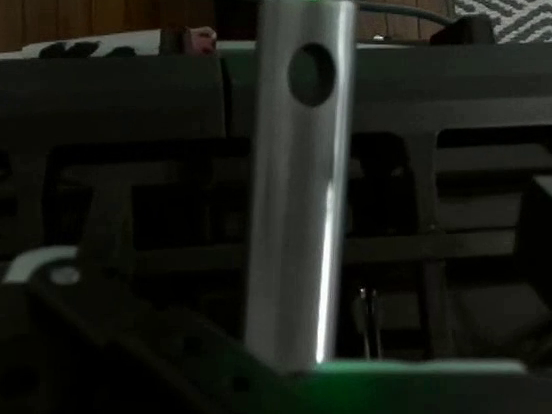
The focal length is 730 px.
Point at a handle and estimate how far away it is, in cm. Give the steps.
Pixel: (299, 205)
Edges: (251, 180), (346, 184)
Apparent size = sqrt((346 - 251)^2 + (184 - 180)^2) = 95 px
True size ≈ 2.2 cm
Depth = focal length * true size / apparent size = 730 * 2.2 / 95 = 16.9 cm
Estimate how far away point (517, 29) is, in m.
1.351
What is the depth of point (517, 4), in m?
1.361
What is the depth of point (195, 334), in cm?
9.4
